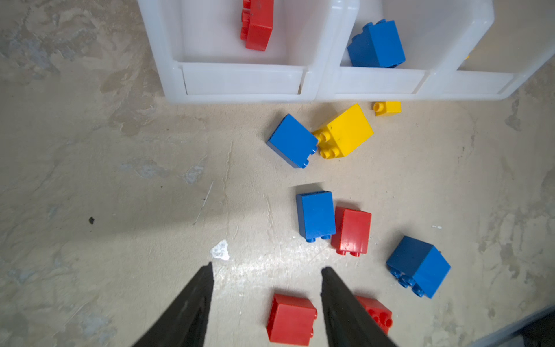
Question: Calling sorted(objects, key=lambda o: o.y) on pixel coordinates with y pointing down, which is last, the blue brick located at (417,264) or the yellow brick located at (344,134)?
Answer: The blue brick.

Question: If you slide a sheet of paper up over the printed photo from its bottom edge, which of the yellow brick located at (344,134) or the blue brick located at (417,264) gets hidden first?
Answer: The blue brick.

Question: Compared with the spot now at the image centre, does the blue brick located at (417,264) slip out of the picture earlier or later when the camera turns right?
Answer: Later.

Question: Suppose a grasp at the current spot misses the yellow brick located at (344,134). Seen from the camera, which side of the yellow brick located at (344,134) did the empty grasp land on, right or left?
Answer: Left.

